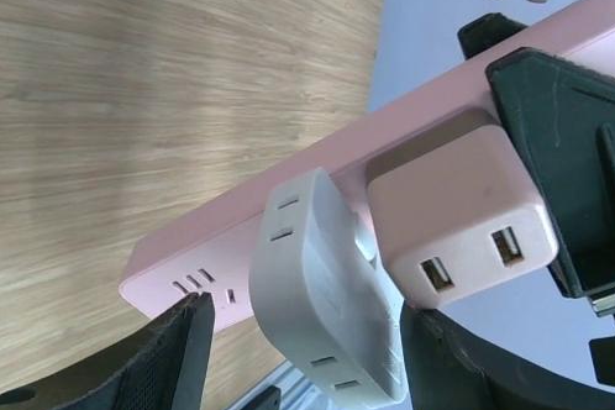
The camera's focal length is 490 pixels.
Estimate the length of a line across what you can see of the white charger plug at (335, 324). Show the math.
Actual span ≈ 6.7 cm
Edges: (274, 188), (373, 407)
Span in pixels = √((373 − 274)² + (407 − 188)²) = 240 px
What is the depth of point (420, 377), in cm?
12.8
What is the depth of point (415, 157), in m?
0.142
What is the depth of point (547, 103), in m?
0.129
